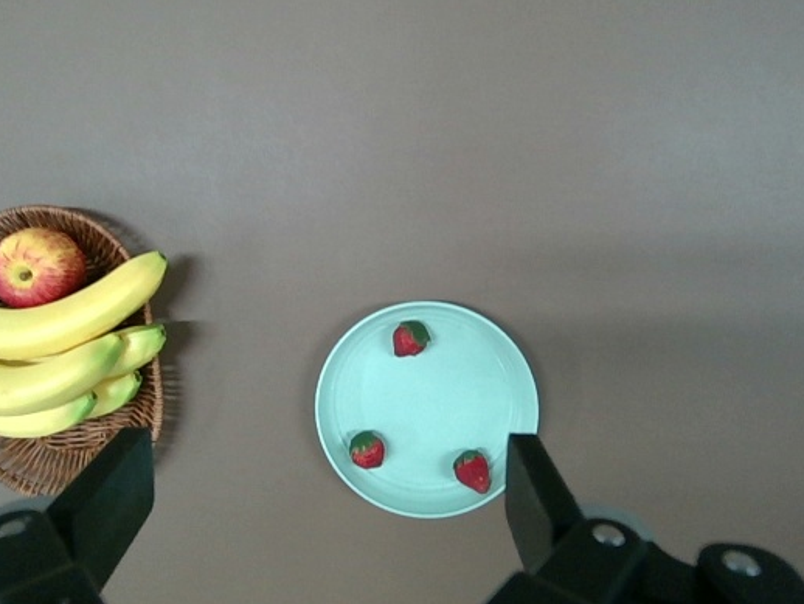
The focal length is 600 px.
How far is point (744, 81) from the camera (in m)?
0.519
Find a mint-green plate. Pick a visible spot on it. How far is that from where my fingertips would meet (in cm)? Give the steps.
Where the fingertips would meet: at (330, 467), depth: about 16.4 cm
Mint-green plate: at (444, 402), depth: about 55.6 cm
Forward = object depth - fingertip depth = 55.6 - 16.4 = 39.2 cm
Right of the fingertips: about 8.1 cm
Down from the fingertips: about 8.9 cm
Total distance = sqrt(forward^2 + right^2 + down^2) = sqrt(39.2^2 + 8.1^2 + 8.9^2) = 41.0 cm
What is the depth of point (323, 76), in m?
0.547
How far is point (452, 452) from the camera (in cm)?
55.7
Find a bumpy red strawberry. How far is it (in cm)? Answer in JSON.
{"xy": [368, 449], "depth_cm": 54.6}
